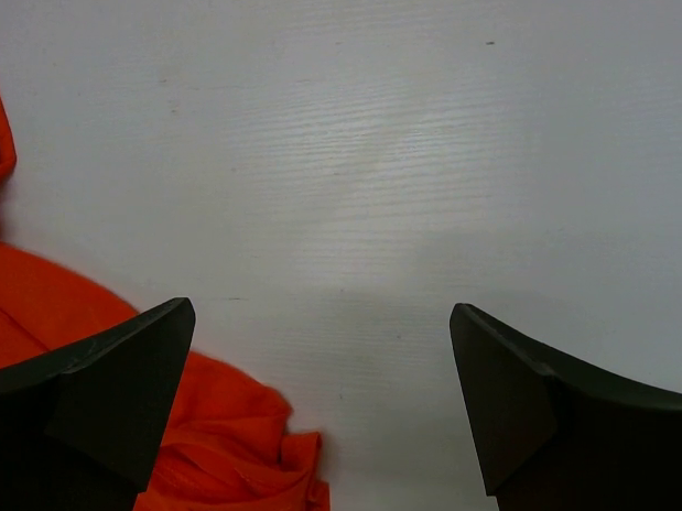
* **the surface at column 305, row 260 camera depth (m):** 0.26
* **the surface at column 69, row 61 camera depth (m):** 0.30
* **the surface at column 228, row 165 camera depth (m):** 0.27
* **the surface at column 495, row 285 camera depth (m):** 0.24
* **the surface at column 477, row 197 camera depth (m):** 0.24
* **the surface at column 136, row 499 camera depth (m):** 0.11
